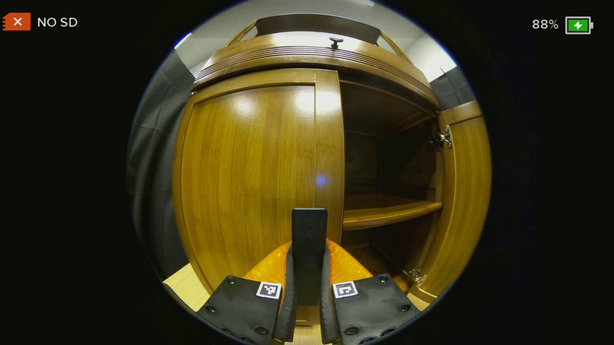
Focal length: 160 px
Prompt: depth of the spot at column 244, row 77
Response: It's roughly 17.5 centimeters from the lens.

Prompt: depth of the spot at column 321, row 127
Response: It's roughly 17.6 centimeters from the lens.

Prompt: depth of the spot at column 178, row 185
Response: It's roughly 17.4 centimeters from the lens.

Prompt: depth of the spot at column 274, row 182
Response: It's roughly 17.4 centimeters from the lens.

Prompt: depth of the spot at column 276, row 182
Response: It's roughly 17.4 centimeters from the lens.

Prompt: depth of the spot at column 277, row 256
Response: It's roughly 10.8 centimeters from the lens.

